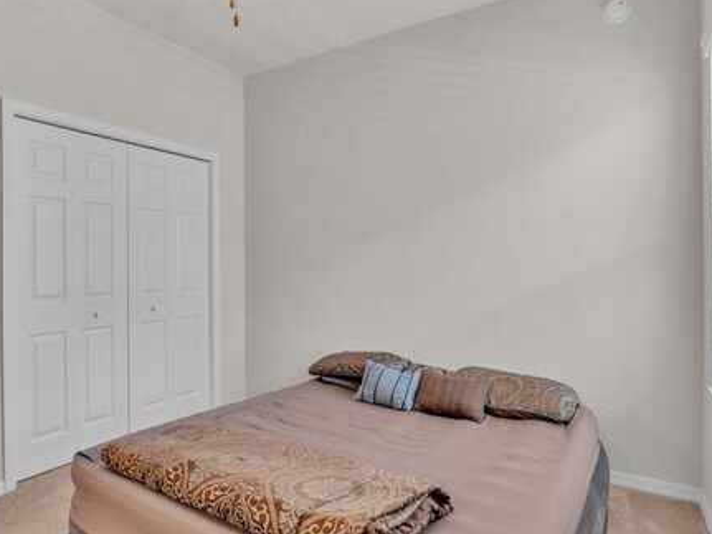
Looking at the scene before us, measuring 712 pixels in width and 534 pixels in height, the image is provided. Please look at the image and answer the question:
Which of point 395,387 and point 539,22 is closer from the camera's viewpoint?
point 395,387

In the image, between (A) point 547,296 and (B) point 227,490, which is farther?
(A) point 547,296

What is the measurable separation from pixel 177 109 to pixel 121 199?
838mm

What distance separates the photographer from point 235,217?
4.31m

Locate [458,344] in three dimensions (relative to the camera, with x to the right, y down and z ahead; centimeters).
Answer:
(64, 50, 350)

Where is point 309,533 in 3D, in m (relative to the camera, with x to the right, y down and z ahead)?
(-0.11, 0.64, 1.28)

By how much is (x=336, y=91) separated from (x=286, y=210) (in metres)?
0.96

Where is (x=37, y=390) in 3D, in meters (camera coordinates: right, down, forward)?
(-1.81, 0.71, 2.86)

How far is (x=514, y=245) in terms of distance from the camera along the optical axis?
3.35 m

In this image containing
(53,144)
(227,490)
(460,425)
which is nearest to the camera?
(227,490)

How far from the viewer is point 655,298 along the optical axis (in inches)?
119

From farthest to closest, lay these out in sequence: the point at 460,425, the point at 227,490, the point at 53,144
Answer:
the point at 53,144
the point at 460,425
the point at 227,490

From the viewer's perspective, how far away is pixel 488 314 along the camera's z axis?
11.2 ft

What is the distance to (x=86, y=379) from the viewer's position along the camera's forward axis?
10.3ft

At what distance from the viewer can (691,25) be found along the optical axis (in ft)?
9.75

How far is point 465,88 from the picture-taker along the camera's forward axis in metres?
3.51

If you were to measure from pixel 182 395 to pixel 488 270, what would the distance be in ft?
7.70

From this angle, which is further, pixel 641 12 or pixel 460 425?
pixel 641 12

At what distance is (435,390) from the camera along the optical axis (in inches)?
106

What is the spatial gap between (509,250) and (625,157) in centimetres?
77

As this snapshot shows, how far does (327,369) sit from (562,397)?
4.23 feet

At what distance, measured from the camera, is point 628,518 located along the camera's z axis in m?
2.70

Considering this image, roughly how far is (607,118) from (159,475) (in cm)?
290
